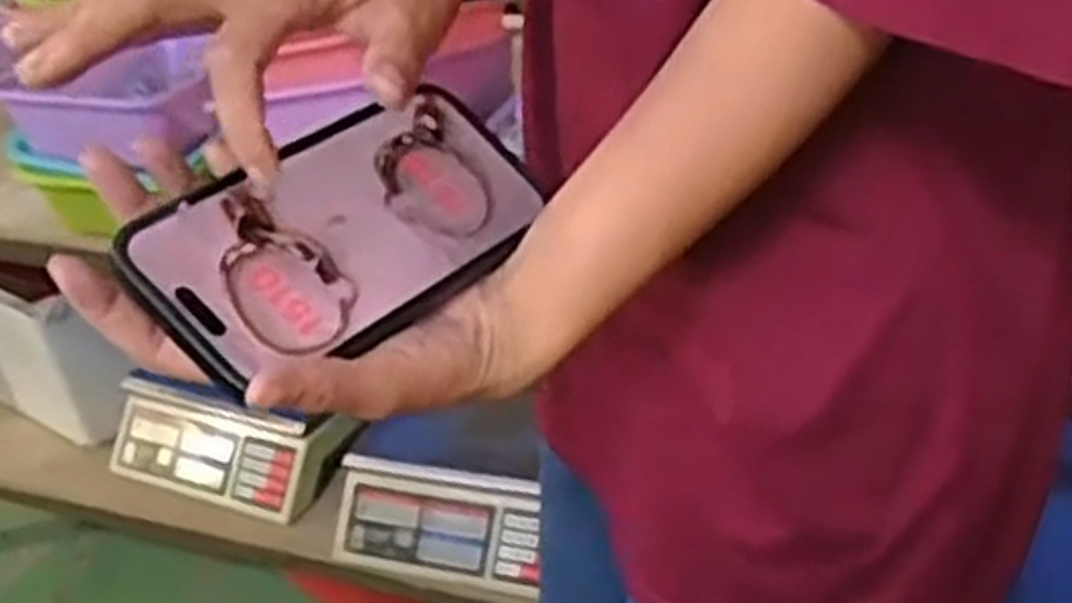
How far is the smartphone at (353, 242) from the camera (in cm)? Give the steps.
Edges: (161, 328), (518, 158)
Real span across the view: about 13.7 cm
Span in the image = sqrt((518 - 161)^2 + (328 - 158)^2) = 395 px
Focal length: about 1220 px
Distance = focal length * real span / span in the image = 1220 * 13.7 / 395 = 42.3 cm
